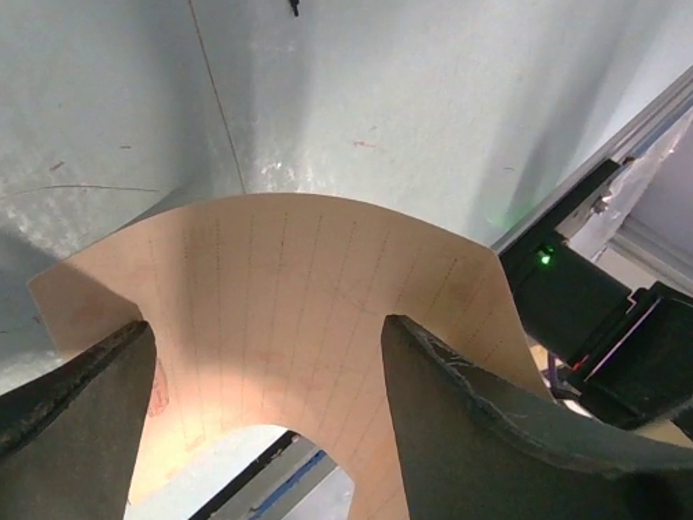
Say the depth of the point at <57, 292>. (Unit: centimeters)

11.4 cm.

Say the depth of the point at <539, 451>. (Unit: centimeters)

7.0 cm.

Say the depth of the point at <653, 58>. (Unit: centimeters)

35.7 cm.

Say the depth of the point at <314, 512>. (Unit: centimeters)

47.7 cm.

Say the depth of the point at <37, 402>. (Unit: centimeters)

8.4 cm.

